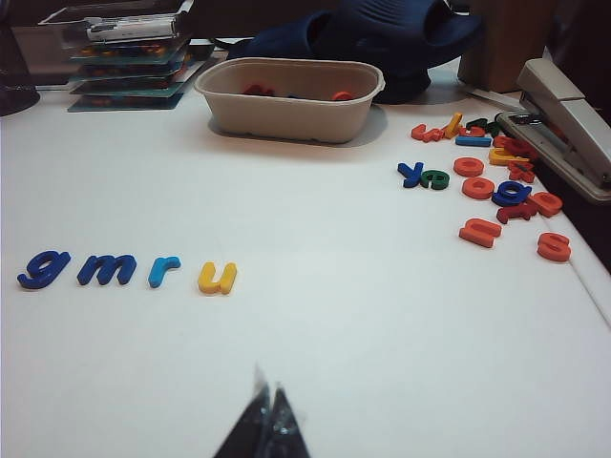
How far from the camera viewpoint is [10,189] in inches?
15.17

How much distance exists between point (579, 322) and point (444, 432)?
0.111m

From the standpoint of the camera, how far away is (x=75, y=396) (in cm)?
22.2

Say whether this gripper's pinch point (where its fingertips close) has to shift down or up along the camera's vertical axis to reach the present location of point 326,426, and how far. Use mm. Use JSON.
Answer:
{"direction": "down", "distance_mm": 57}

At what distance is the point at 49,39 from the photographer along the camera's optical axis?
2.112ft

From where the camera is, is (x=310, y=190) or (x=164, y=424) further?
(x=310, y=190)

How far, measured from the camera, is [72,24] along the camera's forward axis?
531 mm

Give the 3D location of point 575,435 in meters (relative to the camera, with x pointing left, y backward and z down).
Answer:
(-0.120, -0.197, 0.095)

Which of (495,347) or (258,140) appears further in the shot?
(258,140)

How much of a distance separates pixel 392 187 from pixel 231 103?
176mm

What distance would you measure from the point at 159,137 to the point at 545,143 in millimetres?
374

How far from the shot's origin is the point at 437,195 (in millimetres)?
356

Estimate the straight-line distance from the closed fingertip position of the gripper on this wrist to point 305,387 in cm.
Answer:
13.4

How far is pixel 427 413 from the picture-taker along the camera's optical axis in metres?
0.209

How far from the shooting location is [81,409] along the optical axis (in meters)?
0.216

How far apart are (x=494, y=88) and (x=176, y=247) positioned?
16.03 inches

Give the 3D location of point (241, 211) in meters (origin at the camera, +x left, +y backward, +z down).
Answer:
(0.056, -0.347, -0.013)

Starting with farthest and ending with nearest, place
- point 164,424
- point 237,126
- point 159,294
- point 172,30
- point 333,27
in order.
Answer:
point 172,30 > point 333,27 > point 237,126 > point 159,294 > point 164,424

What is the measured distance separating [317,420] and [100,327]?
5.53 inches

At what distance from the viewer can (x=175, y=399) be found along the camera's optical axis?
0.720 ft

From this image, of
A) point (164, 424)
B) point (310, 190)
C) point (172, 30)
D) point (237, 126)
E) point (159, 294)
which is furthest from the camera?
point (172, 30)

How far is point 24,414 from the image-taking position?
0.215 meters

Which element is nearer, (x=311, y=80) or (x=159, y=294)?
(x=159, y=294)

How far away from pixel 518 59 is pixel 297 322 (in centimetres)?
41.9

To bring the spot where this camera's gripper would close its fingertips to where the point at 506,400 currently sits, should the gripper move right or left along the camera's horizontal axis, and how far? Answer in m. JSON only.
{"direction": "right", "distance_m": 0.104}

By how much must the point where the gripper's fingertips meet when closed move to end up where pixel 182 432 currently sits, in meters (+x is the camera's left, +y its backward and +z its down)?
(0.051, -0.110, 0.059)

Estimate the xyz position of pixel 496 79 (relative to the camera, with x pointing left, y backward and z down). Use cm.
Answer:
(-21.4, -50.3, -17.1)
